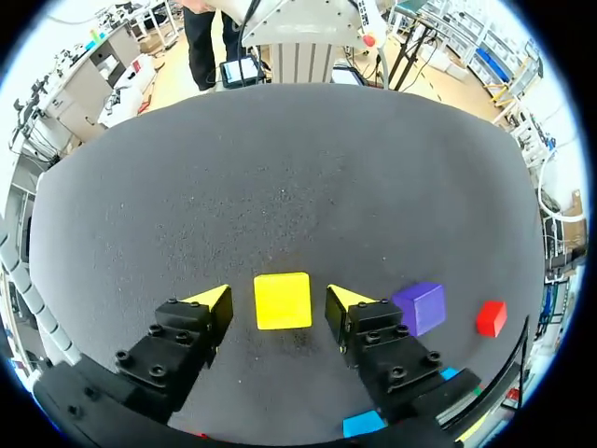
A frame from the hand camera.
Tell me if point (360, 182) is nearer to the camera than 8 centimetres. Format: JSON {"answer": false}
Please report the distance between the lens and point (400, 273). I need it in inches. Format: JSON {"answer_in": 5.1}
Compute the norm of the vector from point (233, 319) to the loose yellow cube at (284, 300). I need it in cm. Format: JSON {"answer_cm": 5.1}
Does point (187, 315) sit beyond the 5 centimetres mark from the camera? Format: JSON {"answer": true}
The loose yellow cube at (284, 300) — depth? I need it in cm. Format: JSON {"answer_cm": 9.9}
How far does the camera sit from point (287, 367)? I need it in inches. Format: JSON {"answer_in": 4.5}
